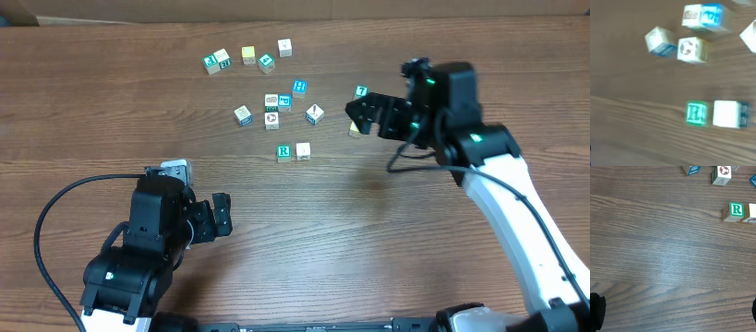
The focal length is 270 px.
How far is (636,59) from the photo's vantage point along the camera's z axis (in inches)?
18.62

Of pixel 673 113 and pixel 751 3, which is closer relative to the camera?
pixel 751 3

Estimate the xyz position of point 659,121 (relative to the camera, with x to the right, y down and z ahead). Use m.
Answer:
(-0.018, 0.056, 0.418)

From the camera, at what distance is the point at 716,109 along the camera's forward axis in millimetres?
317

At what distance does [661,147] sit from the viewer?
0.409 metres

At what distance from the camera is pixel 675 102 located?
1.321 ft

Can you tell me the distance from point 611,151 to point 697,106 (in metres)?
0.211

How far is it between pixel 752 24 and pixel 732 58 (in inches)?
2.37

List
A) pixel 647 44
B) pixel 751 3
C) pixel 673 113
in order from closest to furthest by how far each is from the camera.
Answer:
pixel 751 3 < pixel 673 113 < pixel 647 44

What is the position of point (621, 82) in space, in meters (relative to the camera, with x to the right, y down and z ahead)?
(-0.085, -0.002, 0.491)

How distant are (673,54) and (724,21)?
4.18 inches

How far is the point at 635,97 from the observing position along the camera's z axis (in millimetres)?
461

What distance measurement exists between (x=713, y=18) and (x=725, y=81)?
8.4 centimetres

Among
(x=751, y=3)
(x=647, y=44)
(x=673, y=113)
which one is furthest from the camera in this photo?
(x=647, y=44)

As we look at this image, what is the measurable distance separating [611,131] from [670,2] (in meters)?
0.237

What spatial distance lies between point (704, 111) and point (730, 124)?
0.128 ft

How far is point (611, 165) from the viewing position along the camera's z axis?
18.85 inches

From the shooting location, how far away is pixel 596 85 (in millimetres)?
540

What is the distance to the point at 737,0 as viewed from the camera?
1.080 feet

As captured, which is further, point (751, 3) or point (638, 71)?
point (638, 71)

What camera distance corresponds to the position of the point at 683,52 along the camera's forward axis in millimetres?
364

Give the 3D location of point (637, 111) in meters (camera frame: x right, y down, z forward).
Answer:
(-0.054, 0.044, 0.453)
